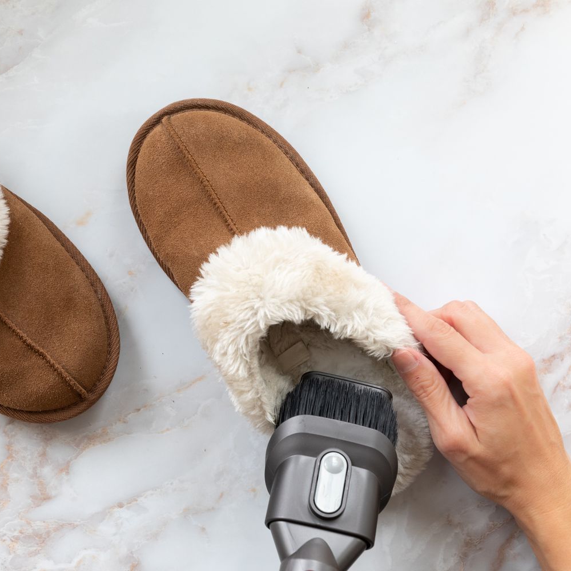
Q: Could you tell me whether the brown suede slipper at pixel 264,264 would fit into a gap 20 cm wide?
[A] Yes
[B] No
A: A
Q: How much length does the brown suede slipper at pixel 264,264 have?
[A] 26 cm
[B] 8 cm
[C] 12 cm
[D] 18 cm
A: A
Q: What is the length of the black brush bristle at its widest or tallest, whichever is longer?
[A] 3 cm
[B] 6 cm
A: B
